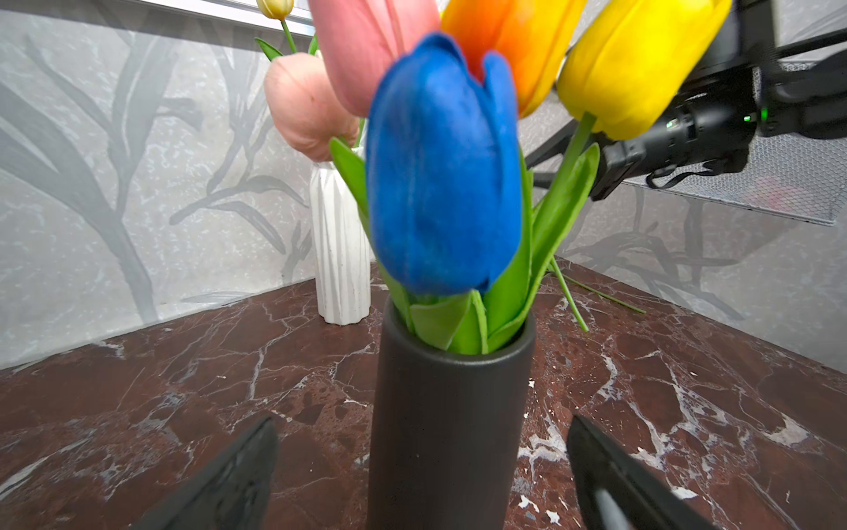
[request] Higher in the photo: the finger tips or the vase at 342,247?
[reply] the vase at 342,247
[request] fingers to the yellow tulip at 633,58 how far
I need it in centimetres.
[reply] approx. 12.0 centimeters
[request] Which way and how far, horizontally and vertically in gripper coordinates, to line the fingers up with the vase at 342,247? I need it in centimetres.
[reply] 10.5 centimeters to the left / 7.6 centimeters down
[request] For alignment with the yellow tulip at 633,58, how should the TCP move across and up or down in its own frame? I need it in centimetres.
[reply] 5.9 centimeters to the right / 9.8 centimeters up
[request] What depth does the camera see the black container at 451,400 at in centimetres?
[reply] approx. 10.8 centimeters
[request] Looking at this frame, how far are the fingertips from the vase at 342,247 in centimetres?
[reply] approx. 33.9 centimeters
